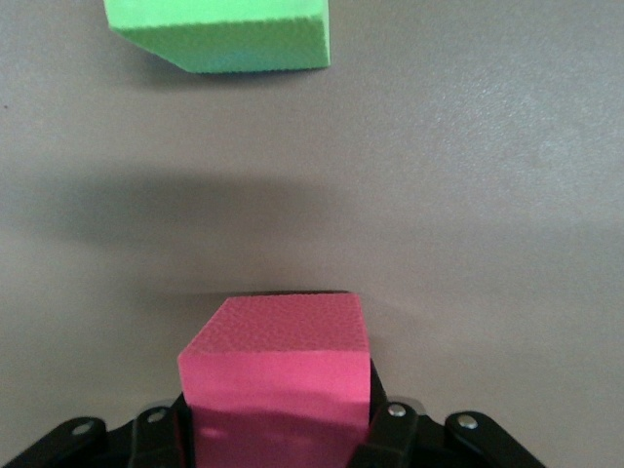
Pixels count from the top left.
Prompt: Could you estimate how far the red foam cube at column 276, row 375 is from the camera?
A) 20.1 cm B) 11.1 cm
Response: B)

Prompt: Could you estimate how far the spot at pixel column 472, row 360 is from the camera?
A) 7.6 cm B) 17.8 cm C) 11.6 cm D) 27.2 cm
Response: B)

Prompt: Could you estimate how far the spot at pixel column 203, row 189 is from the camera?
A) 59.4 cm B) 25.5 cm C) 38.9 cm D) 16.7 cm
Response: D)

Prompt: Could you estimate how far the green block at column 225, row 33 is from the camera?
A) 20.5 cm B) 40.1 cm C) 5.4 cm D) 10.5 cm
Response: D)

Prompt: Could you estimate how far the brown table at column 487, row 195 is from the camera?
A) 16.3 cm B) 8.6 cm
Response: A)

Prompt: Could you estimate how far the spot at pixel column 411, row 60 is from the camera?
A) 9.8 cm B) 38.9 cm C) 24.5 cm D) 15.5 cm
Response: D)

